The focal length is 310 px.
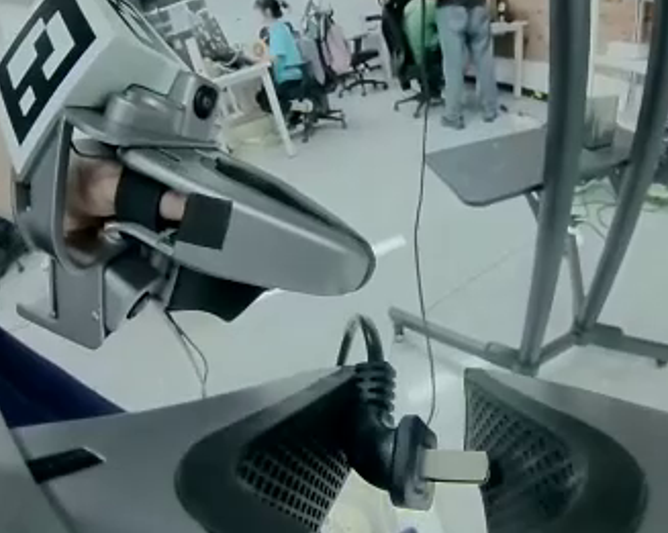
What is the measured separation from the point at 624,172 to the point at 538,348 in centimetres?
43.7

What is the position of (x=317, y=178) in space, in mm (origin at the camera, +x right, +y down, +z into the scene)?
(-123, -582, 2068)

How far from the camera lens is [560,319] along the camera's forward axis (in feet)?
2.766

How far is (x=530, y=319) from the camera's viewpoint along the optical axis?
565mm

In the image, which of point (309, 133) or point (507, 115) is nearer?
point (507, 115)

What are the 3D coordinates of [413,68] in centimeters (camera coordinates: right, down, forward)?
(63.9, -176.7, 236.9)

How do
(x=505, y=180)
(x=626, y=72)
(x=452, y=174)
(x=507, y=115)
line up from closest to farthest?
1. (x=505, y=180)
2. (x=452, y=174)
3. (x=626, y=72)
4. (x=507, y=115)

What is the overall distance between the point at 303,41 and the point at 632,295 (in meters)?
2.880

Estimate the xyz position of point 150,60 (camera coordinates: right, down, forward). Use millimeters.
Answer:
(-103, -101, 139)

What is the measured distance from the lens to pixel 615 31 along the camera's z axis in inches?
46.53

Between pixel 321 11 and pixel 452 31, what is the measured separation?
1.113 m

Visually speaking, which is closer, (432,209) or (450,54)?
(432,209)

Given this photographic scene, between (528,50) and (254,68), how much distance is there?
98.25 inches

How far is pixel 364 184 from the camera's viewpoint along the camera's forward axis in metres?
1.844

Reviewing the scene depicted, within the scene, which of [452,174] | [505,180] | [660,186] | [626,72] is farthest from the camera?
[626,72]

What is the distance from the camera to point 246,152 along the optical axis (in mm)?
2931

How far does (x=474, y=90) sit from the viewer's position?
8.395ft

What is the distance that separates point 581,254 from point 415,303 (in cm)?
68.3

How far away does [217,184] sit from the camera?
4.85 inches

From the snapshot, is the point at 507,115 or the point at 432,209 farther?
the point at 507,115

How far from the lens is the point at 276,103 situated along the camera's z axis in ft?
7.723

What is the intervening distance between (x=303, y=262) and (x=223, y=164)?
3.26 inches

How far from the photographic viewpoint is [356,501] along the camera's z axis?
2.310ft
